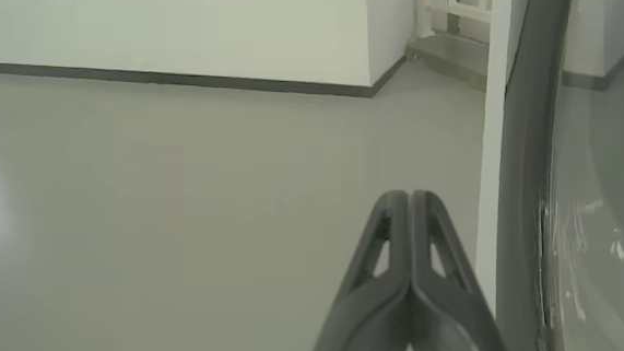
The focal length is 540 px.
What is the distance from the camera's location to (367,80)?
5.763 ft

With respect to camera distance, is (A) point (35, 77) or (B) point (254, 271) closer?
(B) point (254, 271)

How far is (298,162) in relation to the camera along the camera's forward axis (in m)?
1.38

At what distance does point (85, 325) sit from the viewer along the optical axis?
0.91m

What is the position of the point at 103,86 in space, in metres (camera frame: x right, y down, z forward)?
(-0.770, -0.333, 2.077)

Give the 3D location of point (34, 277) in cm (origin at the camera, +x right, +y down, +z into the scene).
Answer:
(-48.7, 17.6, 103.8)

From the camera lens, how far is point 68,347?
0.86 m

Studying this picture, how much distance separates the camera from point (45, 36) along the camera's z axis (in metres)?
2.01

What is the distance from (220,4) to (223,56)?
0.592ft

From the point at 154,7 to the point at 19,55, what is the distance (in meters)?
0.59

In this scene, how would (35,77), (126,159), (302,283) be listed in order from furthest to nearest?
(35,77)
(126,159)
(302,283)

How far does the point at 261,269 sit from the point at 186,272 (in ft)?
0.44

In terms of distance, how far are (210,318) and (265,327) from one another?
9.3 centimetres

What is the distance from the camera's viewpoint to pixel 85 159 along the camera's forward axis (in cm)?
148.6

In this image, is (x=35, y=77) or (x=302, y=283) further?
(x=35, y=77)

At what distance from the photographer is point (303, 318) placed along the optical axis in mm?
872

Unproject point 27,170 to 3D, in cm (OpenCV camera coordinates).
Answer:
(-70.7, -1.8, 144.4)

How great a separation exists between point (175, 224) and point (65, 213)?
0.836 ft

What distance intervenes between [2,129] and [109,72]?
45.1 cm

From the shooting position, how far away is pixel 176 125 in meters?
1.68

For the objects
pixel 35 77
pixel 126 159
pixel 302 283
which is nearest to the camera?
pixel 302 283

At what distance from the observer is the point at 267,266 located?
1008 millimetres
